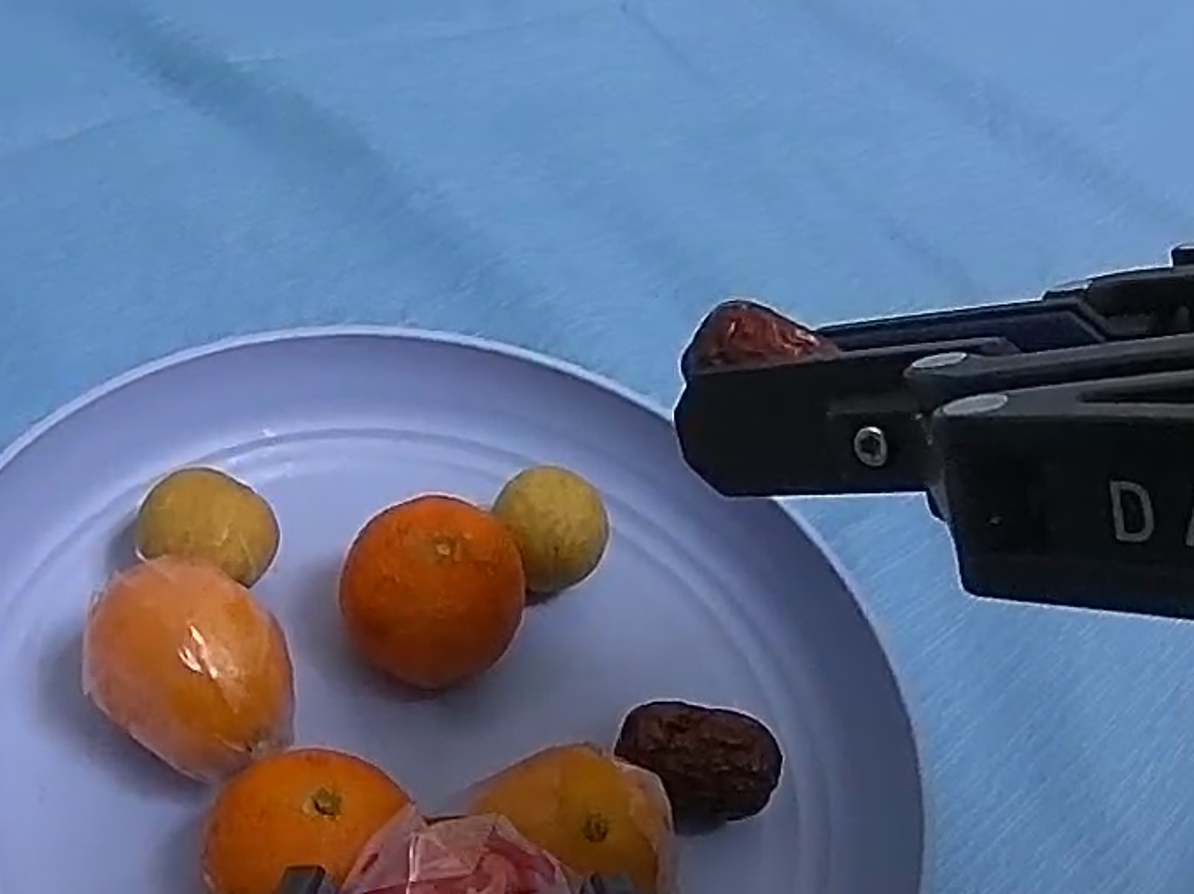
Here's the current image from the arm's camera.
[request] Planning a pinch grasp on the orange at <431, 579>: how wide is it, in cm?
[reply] 3.6 cm
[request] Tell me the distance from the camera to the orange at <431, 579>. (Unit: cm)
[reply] 24.8 cm
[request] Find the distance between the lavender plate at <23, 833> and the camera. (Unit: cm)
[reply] 22.4 cm
